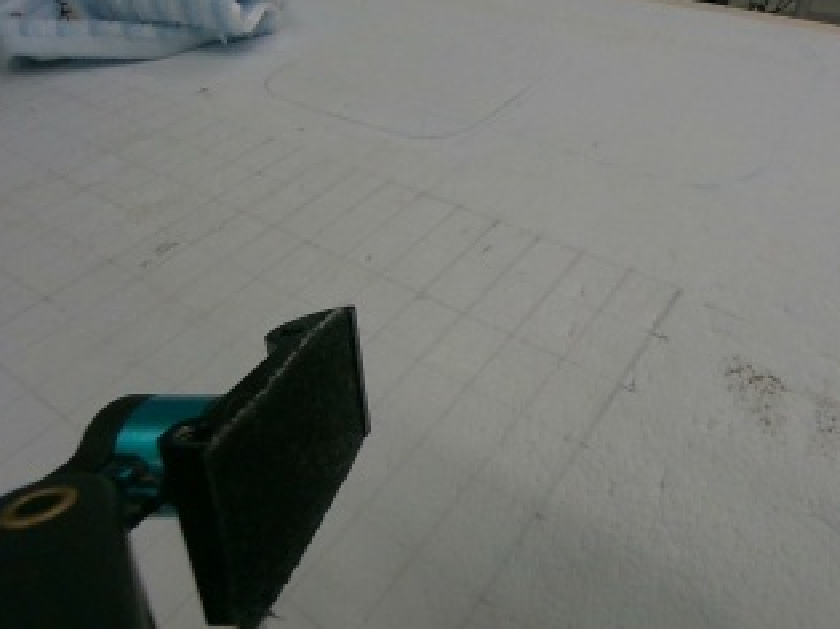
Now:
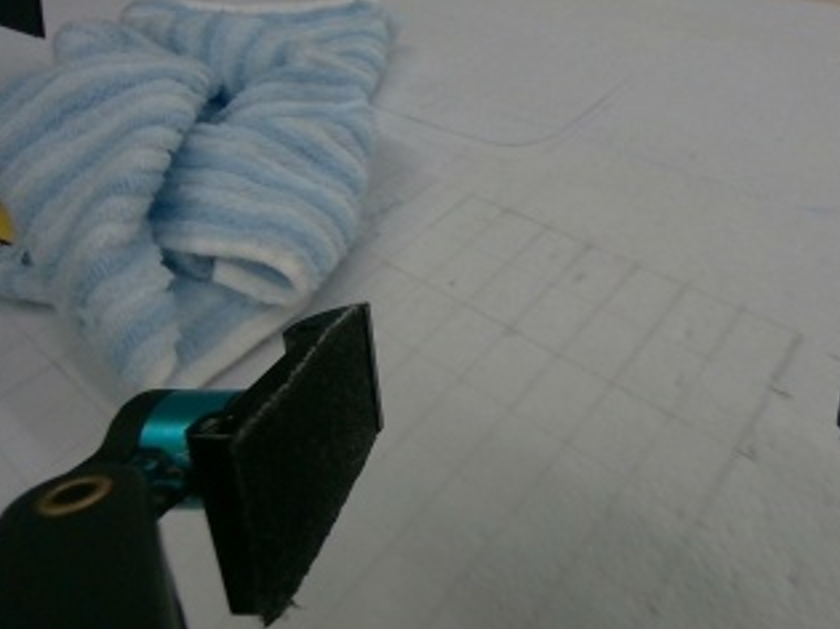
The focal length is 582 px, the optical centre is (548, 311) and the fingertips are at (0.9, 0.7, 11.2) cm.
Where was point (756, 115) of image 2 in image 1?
[653, 109]
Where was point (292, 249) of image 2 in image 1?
[209, 232]
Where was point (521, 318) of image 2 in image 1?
[431, 284]
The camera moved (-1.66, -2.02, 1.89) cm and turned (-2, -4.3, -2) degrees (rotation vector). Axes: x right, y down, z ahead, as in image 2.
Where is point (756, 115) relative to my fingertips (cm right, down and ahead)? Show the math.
Same point in image 1: (653, 109)
Lens distortion: small
Without the rotation = (653, 109) rotated by (2, 4.3, 2) degrees = (708, 87)
Disparity in x = 708 - 756 = -48 px
Pixels from centre = 708 - 548 = 160 px
Depth = (focal length * move right - pixels from centre * move ahead) / disparity = (582 * (-1.66) - 160 * 1.89) / (-48) = (-966.12 - 302.4) / (-48) = -1268.52 / (-48) = 26.4 cm
Right of the camera = (x - centre x) * depth / focal length = (756 - 548) * 26.4 / 582 = 9.4 cm
Down from the camera = (y - centre y) * depth / focal length = (115 - 311) * 26.4 / 582 = -8.9 cm
From the fingertips = (right, down, depth) - fingertips = (9.4, -8.9, 26.4) - (0.9, 0.7, 11.2) = (8.5, -9.6, 15.2) cm
If I closed now, would that point be between the fingertips? no
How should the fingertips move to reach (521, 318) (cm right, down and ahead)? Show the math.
Same point in image 1: (431, 284)
Lens distortion: small
Without the rotation = (431, 284) rotated by (2, 4.3, 2) degrees = (477, 261)
Disparity in y = 261 - 318 = -57 px
Pixels from centre = 261 - 311 = -50 px
Depth = (focal length * move down - pixels from centre * move ahead) / disparity = (582 * (-2.02) - (-50) * 1.89) / (-57) = (-1175.64 - (-94.5)) / (-57) = -1081.14 / (-57) = 19.0 cm
Right of the camera = (x - centre x) * depth / focal length = (521 - 548) * 19.0 / 582 = -0.9 cm
Down from the camera = (y - centre y) * depth / focal length = (318 - 311) * 19.0 / 582 = 0.2 cm
From the fingertips = (right, down, depth) - fingertips = (-0.9, 0.2, 19.0) - (0.9, 0.7, 11.2) = (-1.8, -0.5, 7.8) cm
If I closed now, would that point be between the fingertips? no
